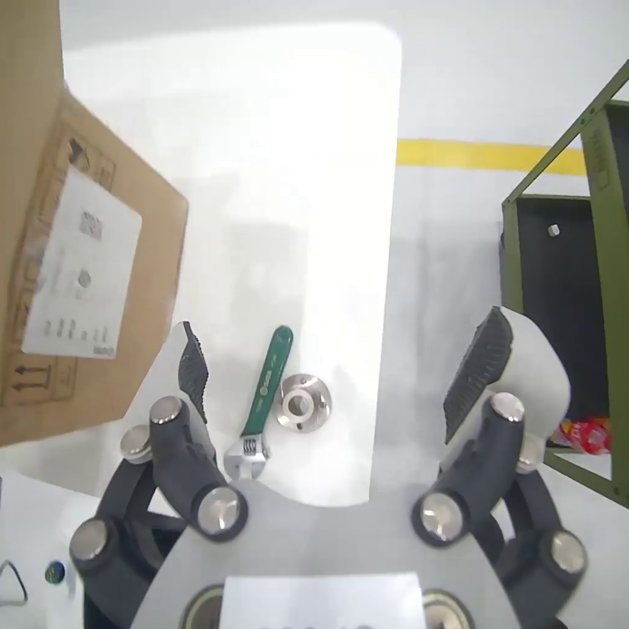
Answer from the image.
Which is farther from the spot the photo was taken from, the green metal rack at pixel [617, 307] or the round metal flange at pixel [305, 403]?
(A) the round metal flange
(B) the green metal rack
(B) the green metal rack
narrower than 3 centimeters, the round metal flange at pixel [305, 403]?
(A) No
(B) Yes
(A) No
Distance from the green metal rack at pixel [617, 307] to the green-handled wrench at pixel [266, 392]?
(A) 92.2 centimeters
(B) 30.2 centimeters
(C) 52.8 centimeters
(C) 52.8 centimeters
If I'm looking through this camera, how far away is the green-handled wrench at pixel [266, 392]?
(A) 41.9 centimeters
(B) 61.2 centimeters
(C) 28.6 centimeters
(C) 28.6 centimeters
